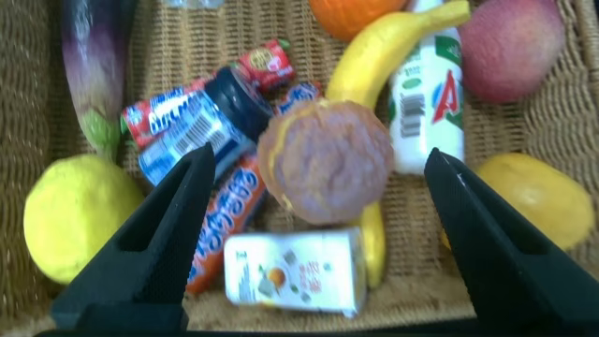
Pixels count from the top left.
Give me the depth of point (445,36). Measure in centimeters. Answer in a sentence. From the viewpoint of this photo, point (445,36) is 20.2 centimeters away.
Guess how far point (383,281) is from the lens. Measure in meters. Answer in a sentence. In this image, the depth of point (383,281) is roughly 0.218 meters.
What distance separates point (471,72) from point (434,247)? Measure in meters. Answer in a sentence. The direct distance between point (471,72) and point (434,247) works out to 0.132 meters.
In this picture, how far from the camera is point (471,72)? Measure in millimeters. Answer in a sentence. Looking through the camera, point (471,72) is about 215 millimeters away.
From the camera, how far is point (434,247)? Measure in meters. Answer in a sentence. Seen from the camera, point (434,247) lies at a depth of 0.234 meters.
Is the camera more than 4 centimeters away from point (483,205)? yep
